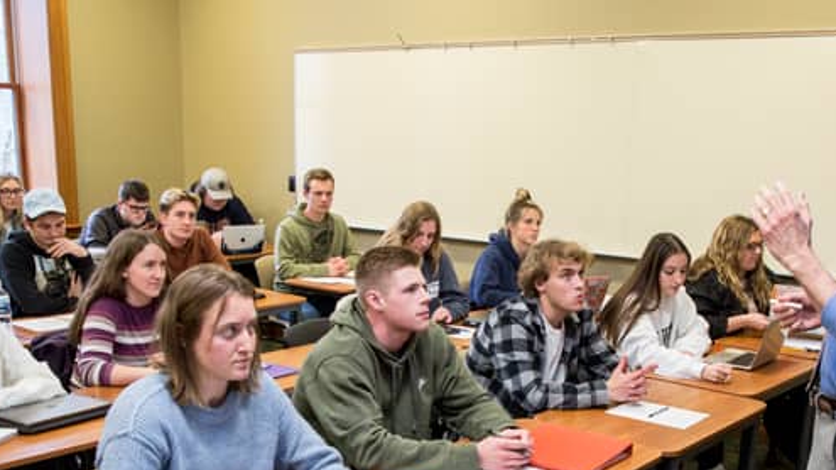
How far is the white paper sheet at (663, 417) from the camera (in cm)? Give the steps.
Opposite edges: (606, 410), (708, 415)
Real size ~ 32.5 cm
Apparent size = sqrt((708 - 606)**2 + (415 - 410)**2) = 102 px
Focal length ~ 900 px
Depth = focal length * real size / apparent size = 900 * 32.5 / 102 = 286.8 cm
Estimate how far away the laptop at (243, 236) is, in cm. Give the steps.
Opposite edges: (221, 240), (265, 237)
Real size ~ 31.0 cm
Apparent size = sqrt((265 - 221)**2 + (240 - 237)**2) = 44 px
Depth = focal length * real size / apparent size = 900 * 31.0 / 44 = 634.1 cm
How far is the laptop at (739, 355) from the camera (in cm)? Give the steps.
Opposite edges: (711, 362), (782, 324)
Real size ~ 31.6 cm
Apparent size = sqrt((782 - 711)**2 + (362 - 324)**2) = 81 px
Depth = focal length * real size / apparent size = 900 * 31.6 / 81 = 351.1 cm
